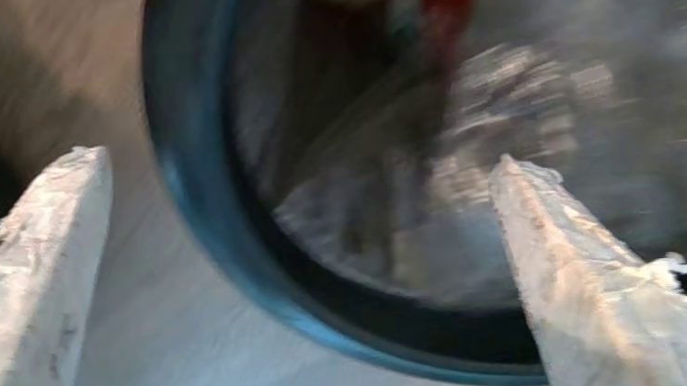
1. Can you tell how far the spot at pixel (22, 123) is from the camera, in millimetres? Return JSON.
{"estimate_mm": 497}
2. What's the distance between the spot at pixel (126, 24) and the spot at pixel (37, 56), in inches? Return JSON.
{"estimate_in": 3}
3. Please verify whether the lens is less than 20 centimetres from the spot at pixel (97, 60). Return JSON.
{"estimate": false}
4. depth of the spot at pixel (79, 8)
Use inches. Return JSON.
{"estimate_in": 17}
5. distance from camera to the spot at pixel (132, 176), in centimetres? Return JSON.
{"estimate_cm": 52}
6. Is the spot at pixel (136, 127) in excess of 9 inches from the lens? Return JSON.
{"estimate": true}
